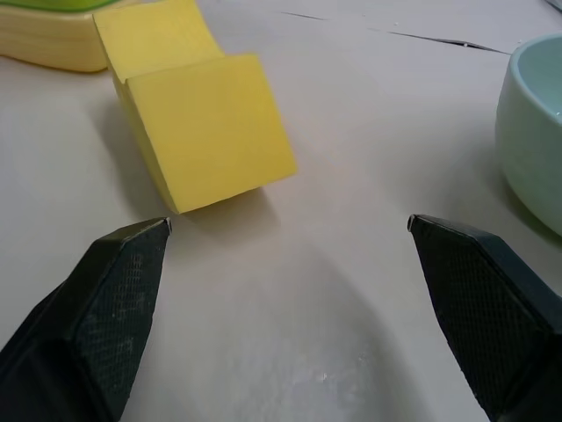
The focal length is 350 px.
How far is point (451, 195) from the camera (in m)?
0.172
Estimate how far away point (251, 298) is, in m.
0.129
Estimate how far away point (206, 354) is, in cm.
11.5
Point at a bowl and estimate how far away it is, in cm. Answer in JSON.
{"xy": [536, 123], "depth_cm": 12.3}
